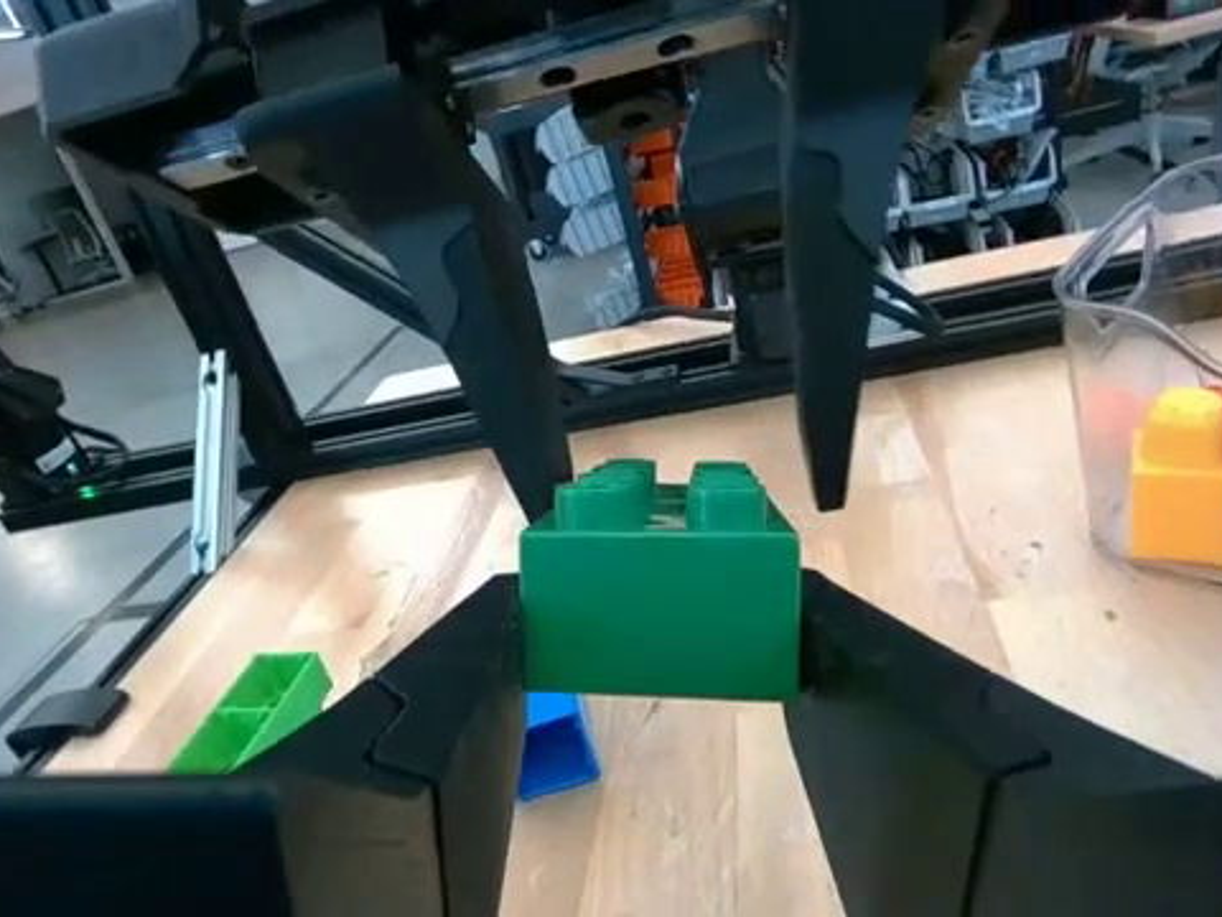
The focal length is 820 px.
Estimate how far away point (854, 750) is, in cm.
7.9
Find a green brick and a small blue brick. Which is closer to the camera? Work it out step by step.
Green brick: pixel (655, 561), depth ≈ 9.4 cm
Small blue brick: pixel (558, 755), depth ≈ 28.5 cm
Compare the depths: 9.4 < 28.5
Answer: green brick
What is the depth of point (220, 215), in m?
0.16
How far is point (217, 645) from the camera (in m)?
0.43
